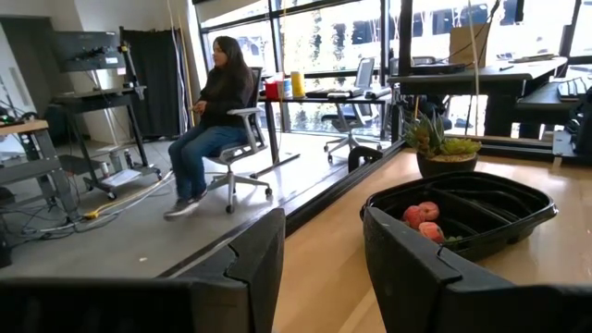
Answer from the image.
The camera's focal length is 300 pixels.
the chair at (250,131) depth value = 2.25 meters
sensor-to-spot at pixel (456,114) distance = 2.73 meters
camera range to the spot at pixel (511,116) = 0.91 meters
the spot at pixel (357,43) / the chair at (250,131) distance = 1.88 meters
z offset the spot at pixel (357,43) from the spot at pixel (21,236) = 1.05 meters
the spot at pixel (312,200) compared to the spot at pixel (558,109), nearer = the spot at pixel (312,200)
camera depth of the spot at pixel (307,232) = 0.45 meters
